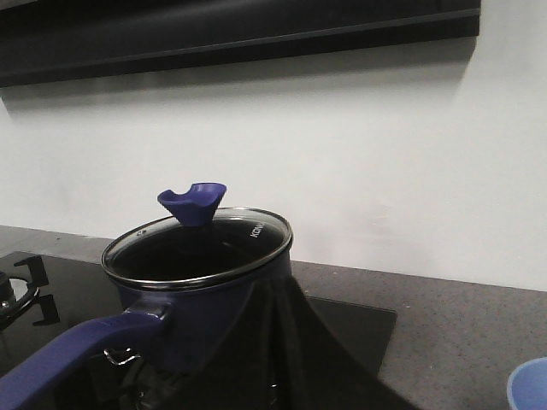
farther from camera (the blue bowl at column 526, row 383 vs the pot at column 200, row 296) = The pot.
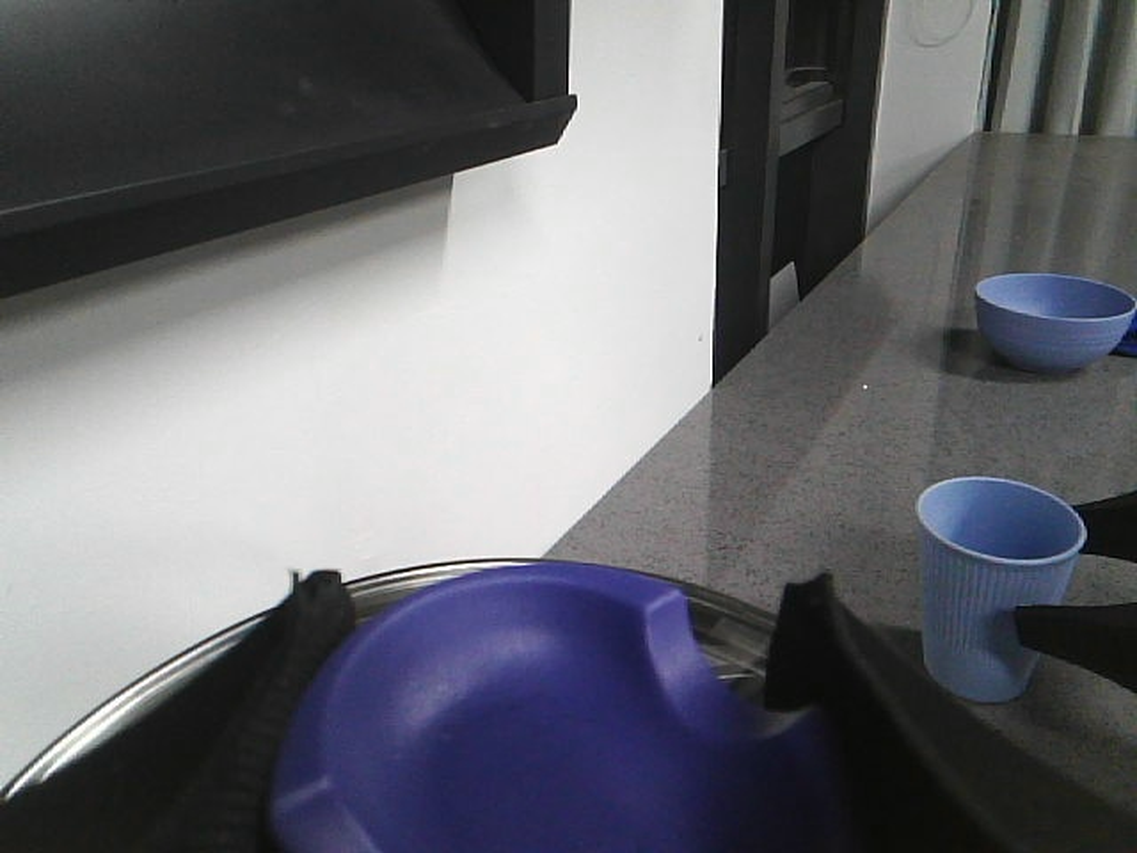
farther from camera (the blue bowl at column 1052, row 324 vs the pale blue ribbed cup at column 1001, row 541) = The blue bowl.
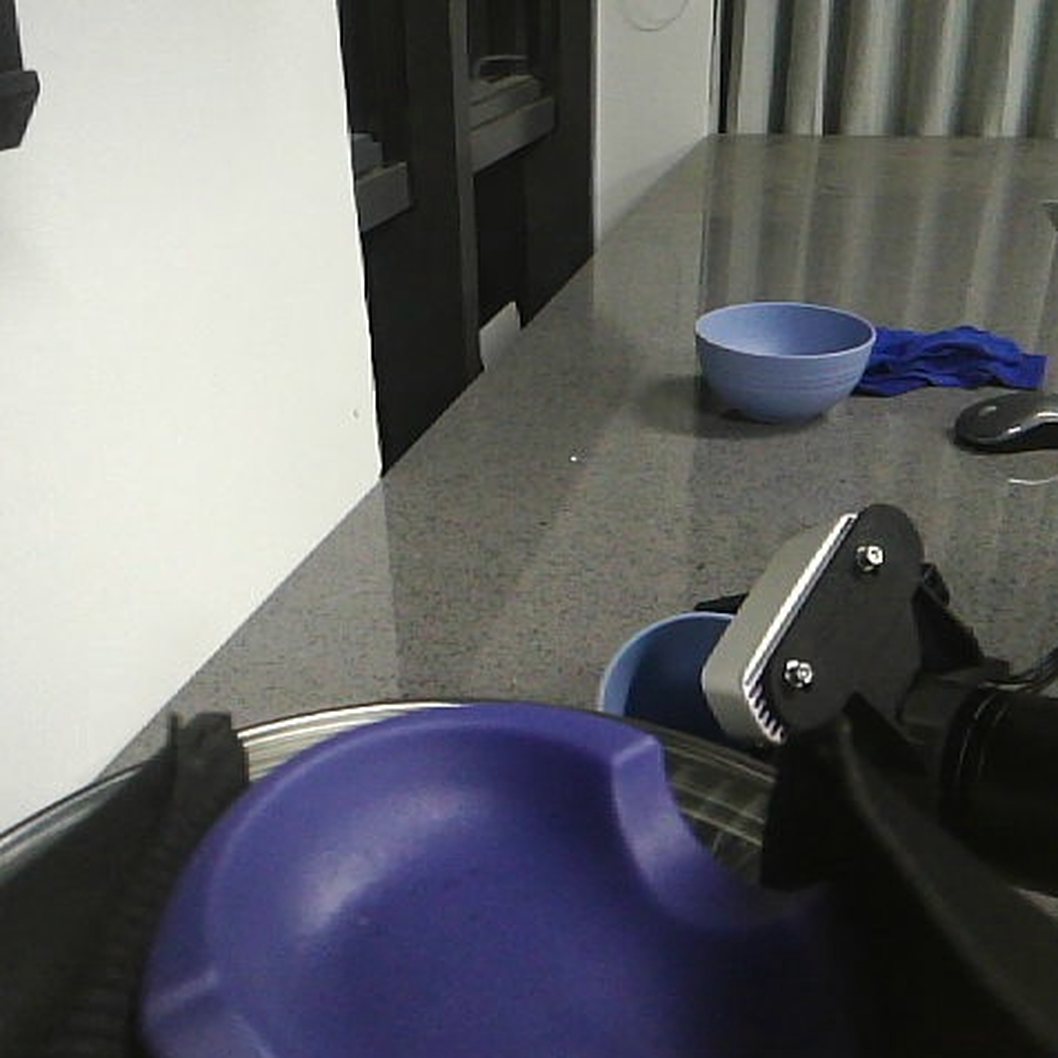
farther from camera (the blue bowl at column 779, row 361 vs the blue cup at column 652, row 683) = The blue bowl.
